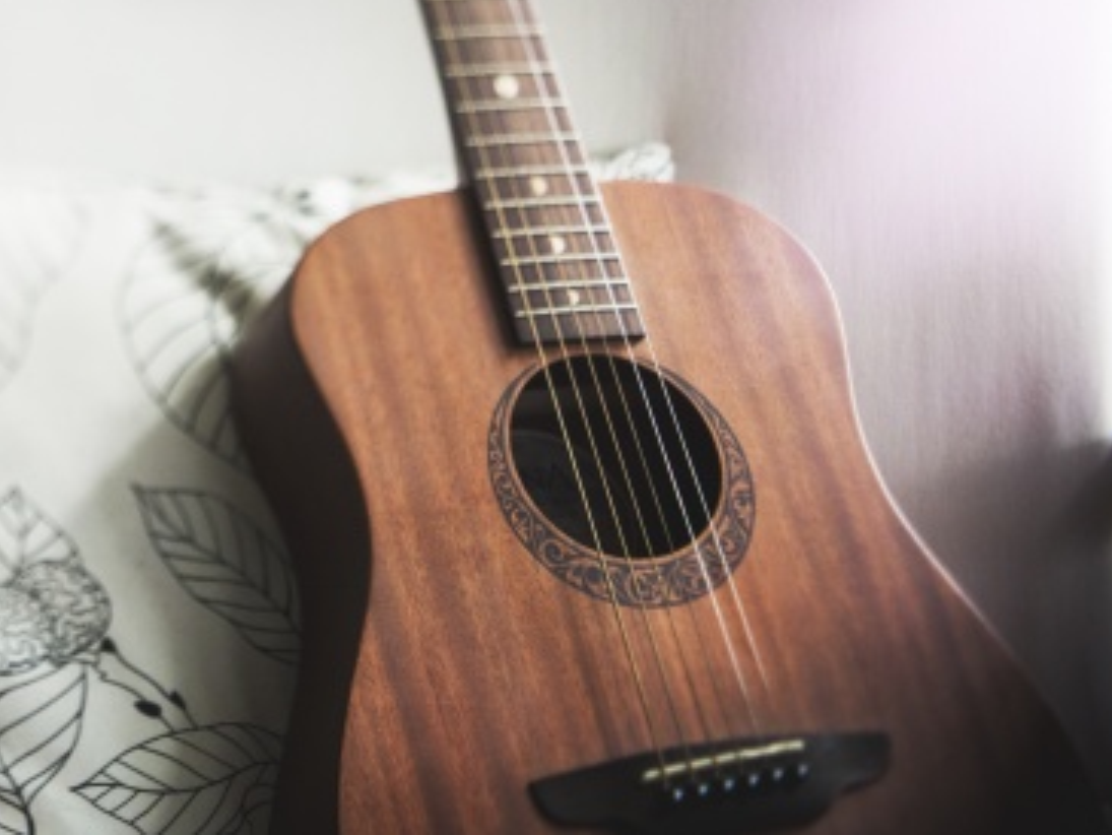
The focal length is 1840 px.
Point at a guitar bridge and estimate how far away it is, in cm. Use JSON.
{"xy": [717, 784], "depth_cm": 78.6}
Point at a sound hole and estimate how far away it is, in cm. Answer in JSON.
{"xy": [616, 458], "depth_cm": 91.3}
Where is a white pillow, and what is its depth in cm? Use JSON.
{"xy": [13, 483], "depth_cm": 88.7}
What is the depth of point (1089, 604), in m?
1.033
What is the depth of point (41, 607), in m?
0.866
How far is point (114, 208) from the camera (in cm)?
96.3
